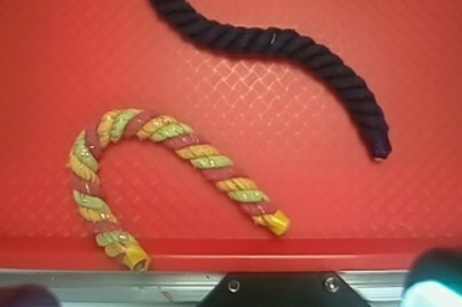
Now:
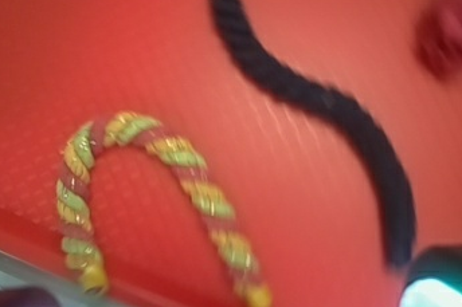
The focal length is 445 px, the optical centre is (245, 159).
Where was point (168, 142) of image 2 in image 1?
[155, 122]
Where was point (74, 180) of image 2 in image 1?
[87, 184]
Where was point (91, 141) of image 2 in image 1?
[90, 146]
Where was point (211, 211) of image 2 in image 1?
[211, 165]
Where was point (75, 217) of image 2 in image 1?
[100, 215]
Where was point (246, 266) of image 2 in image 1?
[257, 199]
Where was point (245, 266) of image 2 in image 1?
[256, 200]
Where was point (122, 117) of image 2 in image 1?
[109, 116]
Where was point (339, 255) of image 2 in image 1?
[331, 165]
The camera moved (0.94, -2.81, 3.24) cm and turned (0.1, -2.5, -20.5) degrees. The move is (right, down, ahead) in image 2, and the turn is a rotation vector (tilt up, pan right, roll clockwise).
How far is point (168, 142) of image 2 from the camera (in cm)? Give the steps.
In image 1: (155, 122)
Lens distortion: small
Corrected for the turn = (155, 122) rotated by (-0.1, 2.5, 20.5) degrees = (193, 97)
Disparity in y = 97 - 142 = -45 px
Pixels from centre = 97 - 159 = -62 px
Depth = (focal length · move down - pixels from centre · move ahead) / disparity = (445 · (-2.81) - (-62) · 3.24) / (-45) = (-1250.45 - (-200.88)) / (-45) = -1049.57 / (-45) = 23.3 cm
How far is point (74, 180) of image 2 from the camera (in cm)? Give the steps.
In image 1: (87, 184)
Lens distortion: small
Corrected for the turn = (87, 184) rotated by (-0.1, 2.5, 20.5) degrees = (109, 132)
Disparity in y = 132 - 180 = -48 px
Pixels from centre = 132 - 159 = -27 px
Depth = (focal length · move down - pixels from centre · move ahead) / disparity = (445 · (-2.81) - (-27) · 3.24) / (-48) = (-1250.45 - (-87.48)) / (-48) = -1162.97 / (-48) = 24.2 cm
